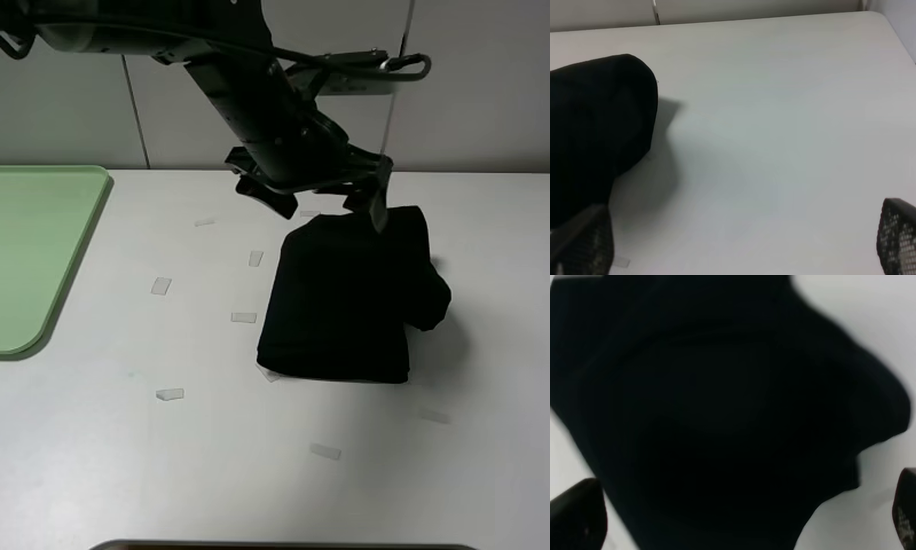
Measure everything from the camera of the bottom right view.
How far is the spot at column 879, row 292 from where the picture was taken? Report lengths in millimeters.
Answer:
about 313 millimeters
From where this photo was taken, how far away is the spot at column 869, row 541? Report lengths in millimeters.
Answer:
about 308 millimeters
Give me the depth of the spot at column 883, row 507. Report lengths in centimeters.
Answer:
about 30.8 centimeters
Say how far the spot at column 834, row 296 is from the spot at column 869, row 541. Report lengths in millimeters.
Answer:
about 214 millimeters
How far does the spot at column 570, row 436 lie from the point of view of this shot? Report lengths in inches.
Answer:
about 9.5 inches
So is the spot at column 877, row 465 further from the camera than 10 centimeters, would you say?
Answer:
yes
